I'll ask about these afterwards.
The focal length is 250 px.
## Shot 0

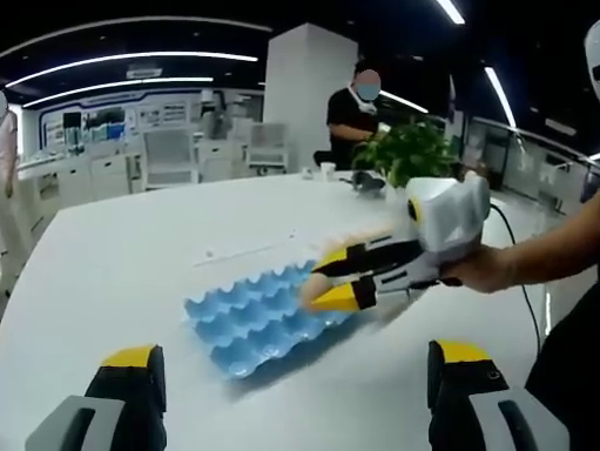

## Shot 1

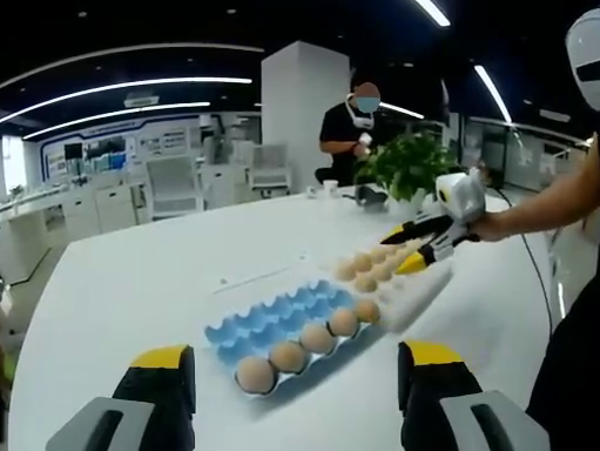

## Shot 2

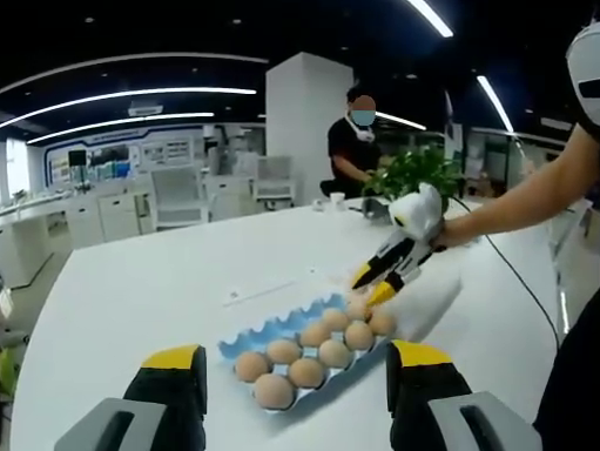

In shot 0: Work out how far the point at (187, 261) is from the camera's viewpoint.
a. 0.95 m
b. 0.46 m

b

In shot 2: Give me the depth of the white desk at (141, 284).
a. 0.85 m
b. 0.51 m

b

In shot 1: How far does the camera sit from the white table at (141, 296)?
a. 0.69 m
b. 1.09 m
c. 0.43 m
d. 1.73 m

c

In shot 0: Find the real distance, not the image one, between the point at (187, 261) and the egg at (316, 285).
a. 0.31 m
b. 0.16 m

a

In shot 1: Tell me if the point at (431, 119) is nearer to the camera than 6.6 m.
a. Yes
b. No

a

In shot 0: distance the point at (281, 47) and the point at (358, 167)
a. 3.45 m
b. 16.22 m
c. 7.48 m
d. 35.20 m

a

